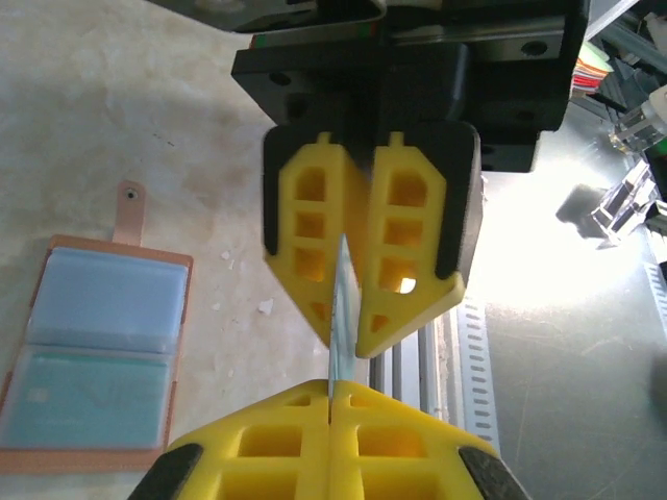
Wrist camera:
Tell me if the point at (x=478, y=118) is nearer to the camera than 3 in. No.
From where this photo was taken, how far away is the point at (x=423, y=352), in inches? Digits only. 15.8
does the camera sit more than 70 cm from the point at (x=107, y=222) No.
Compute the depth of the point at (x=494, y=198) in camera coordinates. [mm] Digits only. 547
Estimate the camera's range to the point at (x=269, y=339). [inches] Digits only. 13.5
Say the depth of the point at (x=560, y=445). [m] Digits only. 0.422
